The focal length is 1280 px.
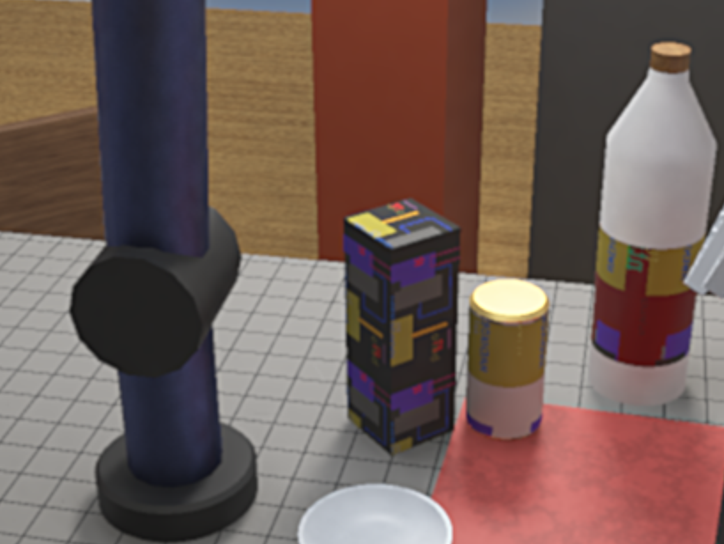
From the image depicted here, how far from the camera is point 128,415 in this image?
0.95 meters

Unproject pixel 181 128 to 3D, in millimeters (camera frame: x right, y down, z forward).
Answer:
(-119, -94, 842)

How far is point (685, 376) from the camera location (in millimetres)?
1140

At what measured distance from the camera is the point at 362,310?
1033 millimetres

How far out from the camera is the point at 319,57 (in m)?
2.25

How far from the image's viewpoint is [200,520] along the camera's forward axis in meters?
0.96

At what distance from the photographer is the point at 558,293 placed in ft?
4.29

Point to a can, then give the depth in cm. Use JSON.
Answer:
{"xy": [507, 358], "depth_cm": 103.5}

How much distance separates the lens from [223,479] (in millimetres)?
978

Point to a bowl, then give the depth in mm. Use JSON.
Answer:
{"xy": [376, 534], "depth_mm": 963}

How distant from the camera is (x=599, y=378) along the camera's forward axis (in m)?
1.14

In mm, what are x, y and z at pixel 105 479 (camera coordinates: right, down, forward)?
(-197, 159, 980)

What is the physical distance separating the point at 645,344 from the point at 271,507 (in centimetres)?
35.0
